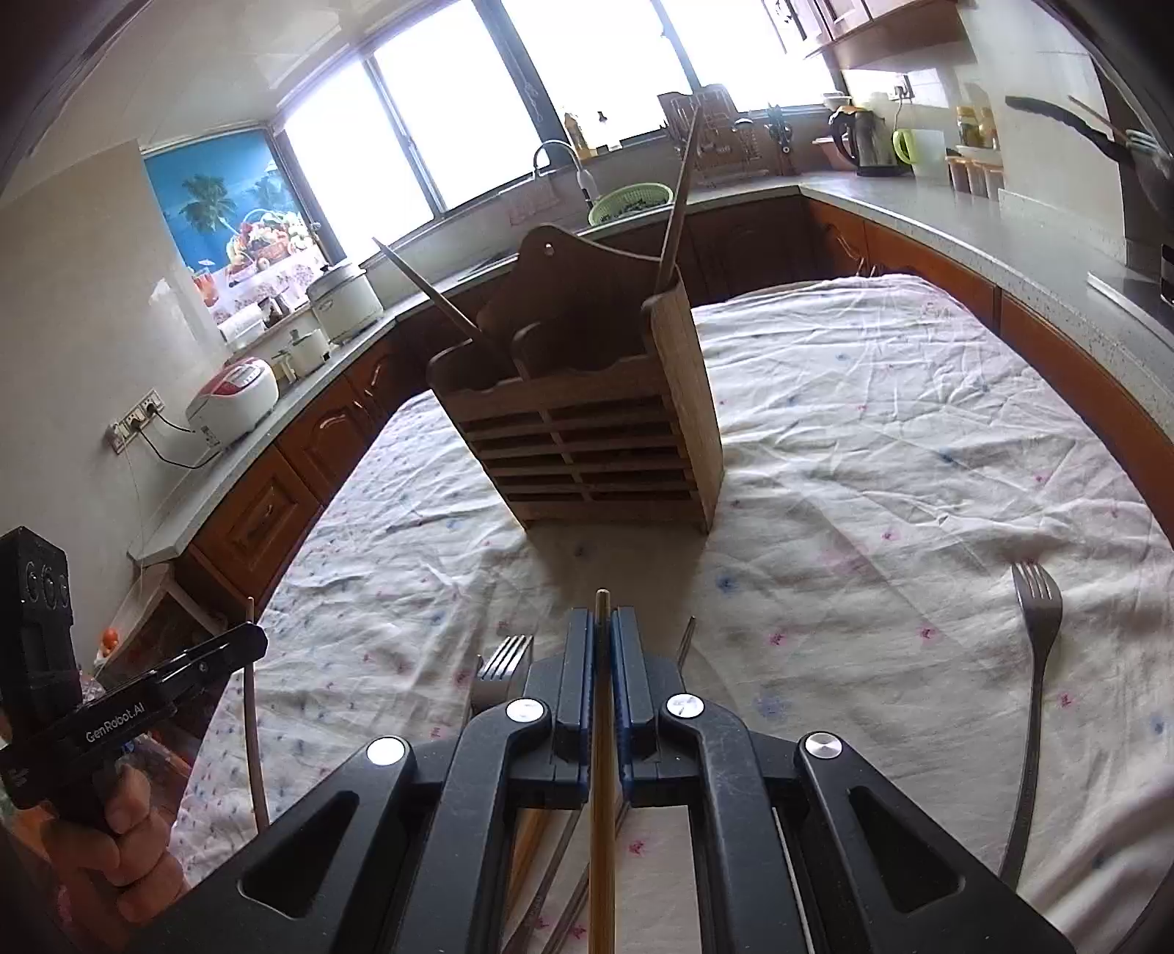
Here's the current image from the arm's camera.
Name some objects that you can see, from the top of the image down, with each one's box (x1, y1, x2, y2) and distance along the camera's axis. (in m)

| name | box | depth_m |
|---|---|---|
| green plastic basket | [588, 183, 674, 226] | 1.371 |
| wooden utensil holder | [428, 226, 723, 531] | 0.231 |
| white red rice cooker | [306, 260, 384, 341] | 1.453 |
| white red rice cooker | [186, 357, 279, 448] | 0.971 |
| metal fork | [469, 635, 533, 718] | 0.238 |

